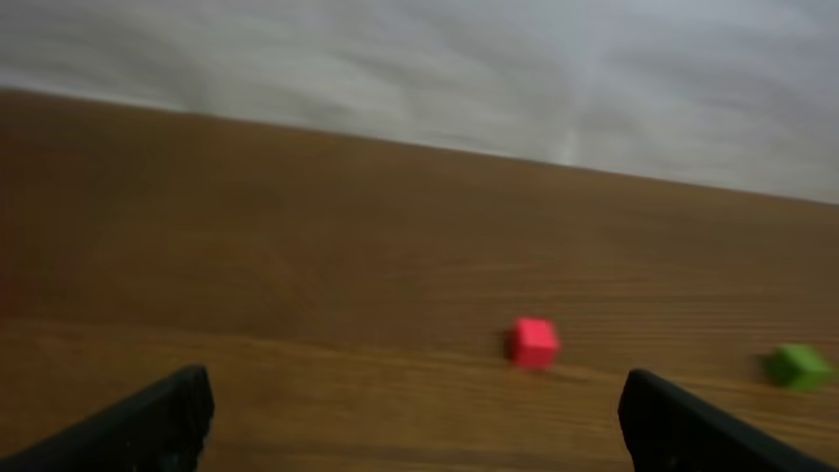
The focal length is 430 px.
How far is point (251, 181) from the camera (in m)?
0.485
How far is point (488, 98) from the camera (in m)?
0.601
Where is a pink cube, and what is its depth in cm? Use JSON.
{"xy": [534, 342], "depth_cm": 31.3}
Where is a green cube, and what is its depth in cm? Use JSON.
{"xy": [799, 365], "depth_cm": 34.0}
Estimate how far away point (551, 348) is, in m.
0.312
